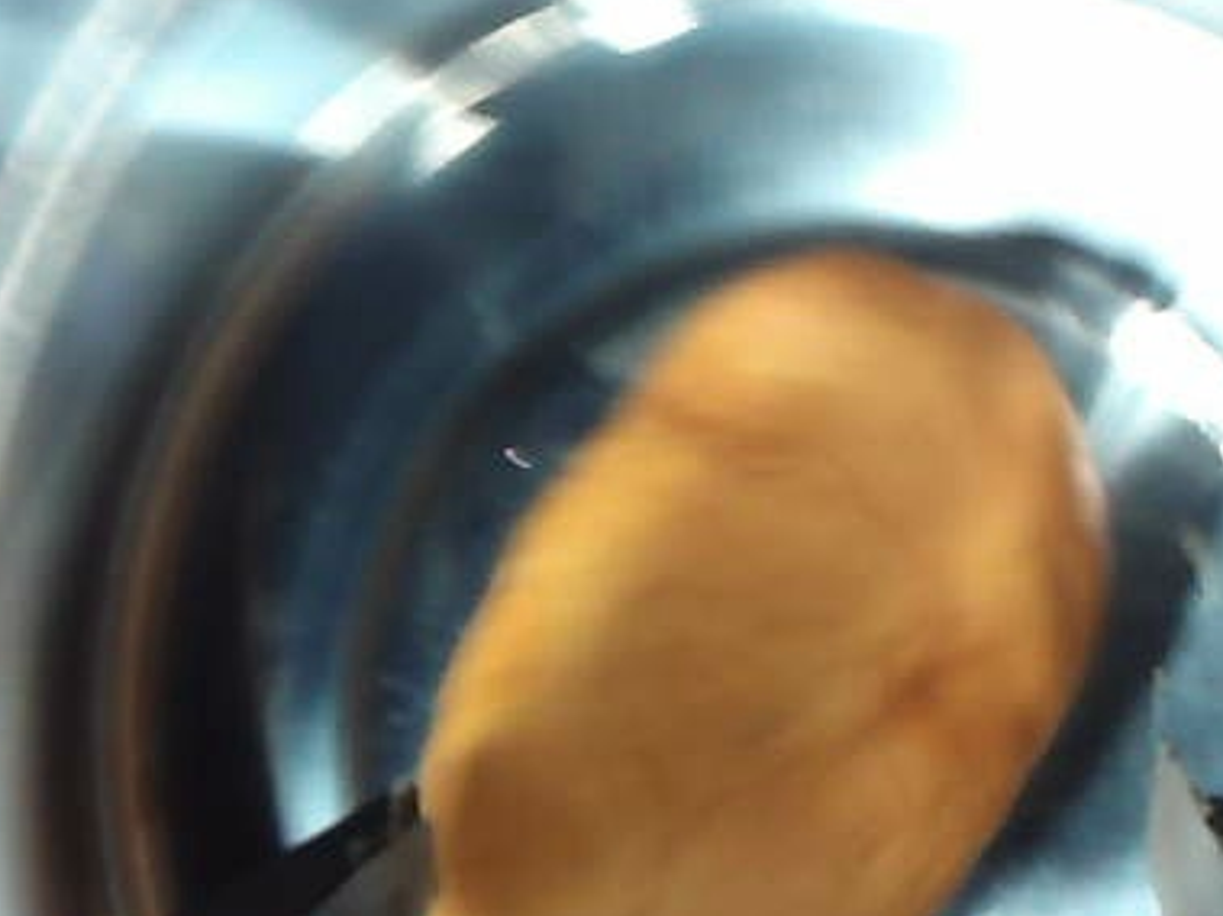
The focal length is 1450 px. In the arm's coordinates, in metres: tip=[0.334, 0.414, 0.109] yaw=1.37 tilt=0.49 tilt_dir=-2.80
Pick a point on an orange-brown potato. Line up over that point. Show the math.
Orange-brown potato: at (756, 711)
Where the gripper would land: (798, 825)
Gap right in the picture ≈ 0.000 m
Gap up in the picture ≈ 0.011 m
Picture right, in the arm's axes = (cos(yaw), sin(yaw)) = (cos(1.37), sin(1.37)) = (0.199, 0.980)
Picture up, in the arm's axes = (-sin(yaw), cos(yaw)) = (-0.980, 0.199)
Move = gap right × picture right + gap up × picture up = 0.000 × (0.199, 0.980) + 0.011 × (-0.980, 0.199) = (-0.011, 0.002) m
New position = tip + move = (0.334, 0.414) + (-0.011, 0.002) = (0.323, 0.416) m
Distance to move = √((-0.011)² + 0.002²) = 0.011 m
Lined up already (within 0.02 m)? 0.011 < 0.02, so yes
